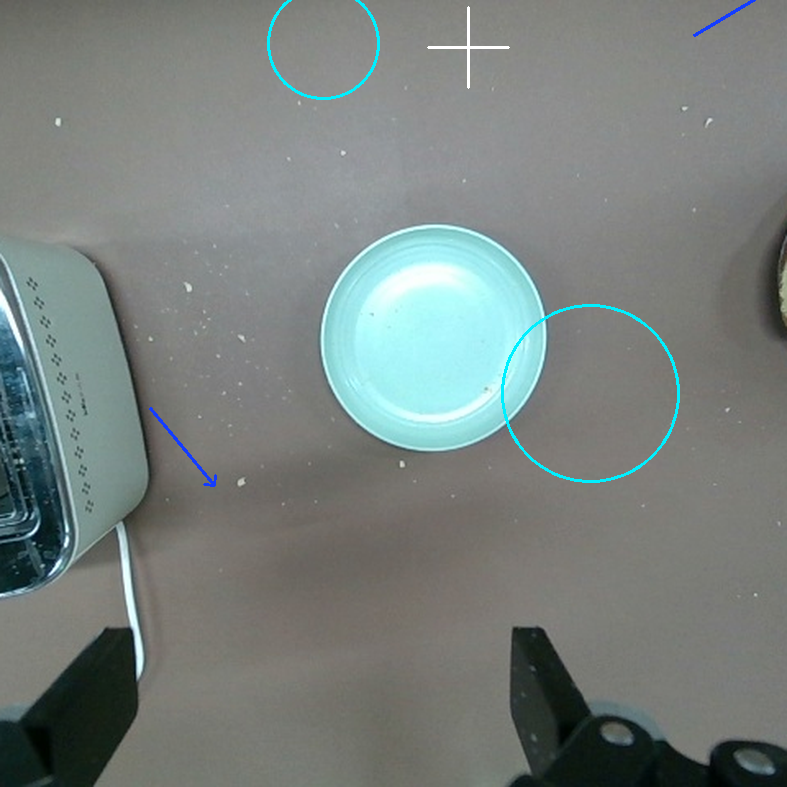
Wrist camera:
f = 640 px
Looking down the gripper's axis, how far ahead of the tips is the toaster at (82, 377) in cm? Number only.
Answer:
30.7
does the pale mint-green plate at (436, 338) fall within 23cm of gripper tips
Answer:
No.
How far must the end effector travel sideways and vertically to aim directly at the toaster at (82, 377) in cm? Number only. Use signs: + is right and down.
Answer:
-19.9, -5.2
